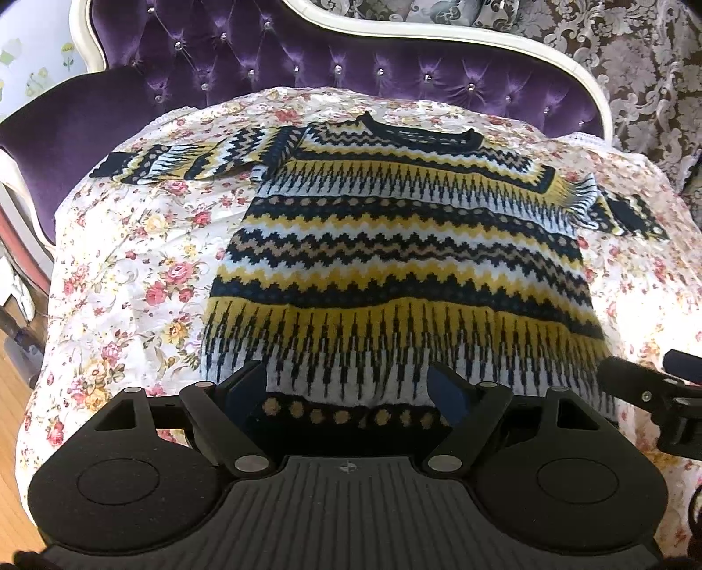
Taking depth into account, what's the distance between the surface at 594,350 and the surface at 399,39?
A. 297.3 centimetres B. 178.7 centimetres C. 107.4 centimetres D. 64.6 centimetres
D
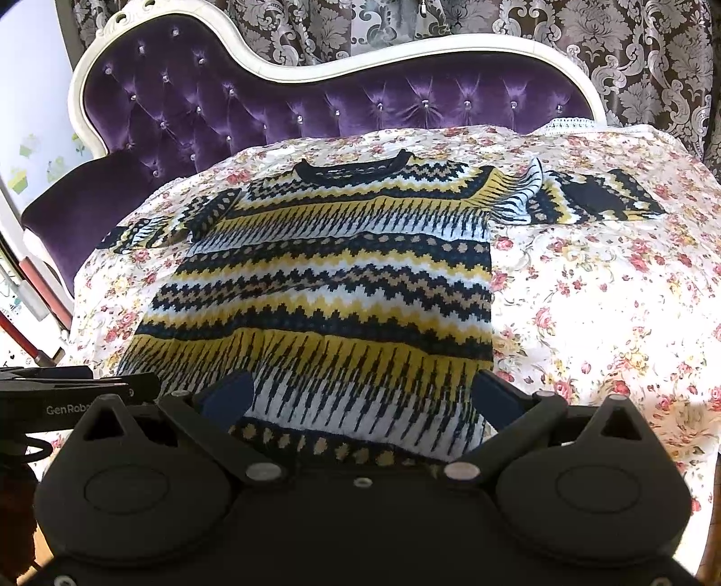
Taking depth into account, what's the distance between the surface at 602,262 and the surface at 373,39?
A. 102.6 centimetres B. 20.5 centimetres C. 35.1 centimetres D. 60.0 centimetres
D
